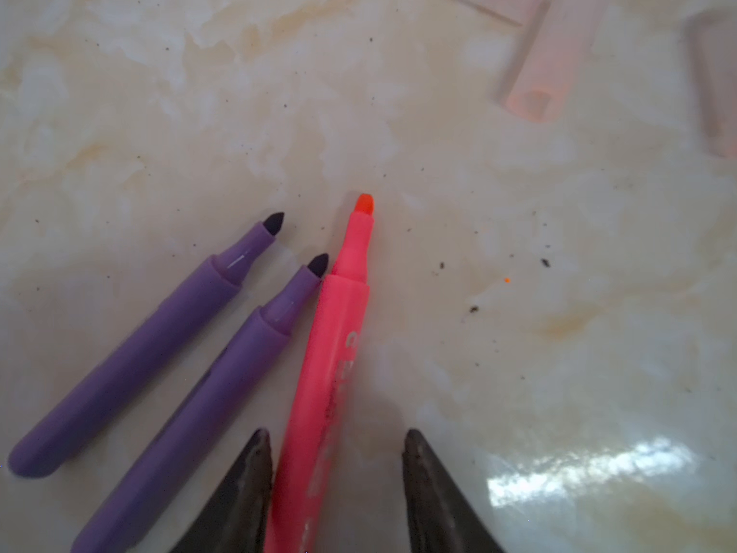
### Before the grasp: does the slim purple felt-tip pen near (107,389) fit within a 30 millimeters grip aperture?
Yep

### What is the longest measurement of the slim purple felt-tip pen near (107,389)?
Somewhere around 117 millimeters.

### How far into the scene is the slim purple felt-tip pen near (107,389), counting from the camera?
Its depth is about 106 millimeters.

